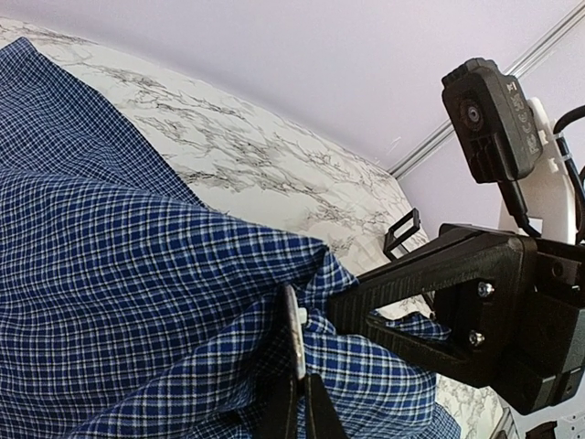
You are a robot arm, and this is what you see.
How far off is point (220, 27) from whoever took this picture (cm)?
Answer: 42.1 cm
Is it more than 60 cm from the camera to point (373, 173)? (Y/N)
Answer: Y
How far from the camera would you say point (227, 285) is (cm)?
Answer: 12.1 cm
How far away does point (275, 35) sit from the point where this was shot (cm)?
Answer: 46.2 cm
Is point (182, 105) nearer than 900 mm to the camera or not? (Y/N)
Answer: Y
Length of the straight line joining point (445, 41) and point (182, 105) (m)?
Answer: 0.566 m
